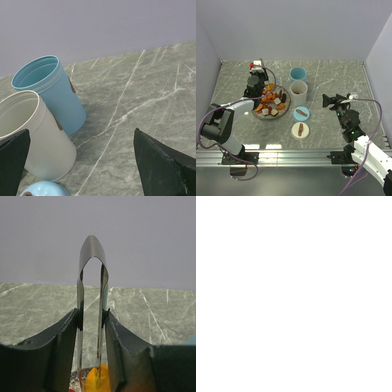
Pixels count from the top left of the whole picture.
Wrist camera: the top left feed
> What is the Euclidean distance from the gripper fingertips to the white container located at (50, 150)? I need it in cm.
18.3 centimeters
